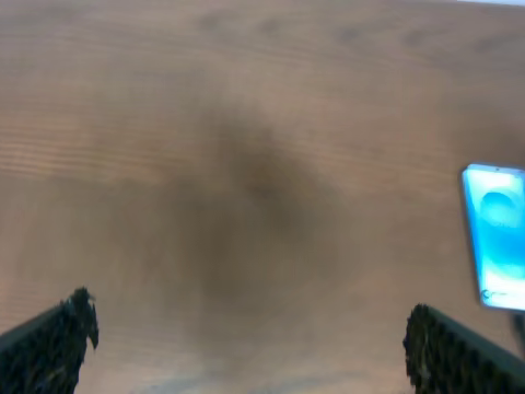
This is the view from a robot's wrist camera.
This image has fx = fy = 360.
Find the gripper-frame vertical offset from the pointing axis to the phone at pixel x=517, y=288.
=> 16.6 cm down
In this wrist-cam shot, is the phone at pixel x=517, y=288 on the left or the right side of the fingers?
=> Right
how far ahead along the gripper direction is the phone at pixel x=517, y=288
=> 20.8 cm
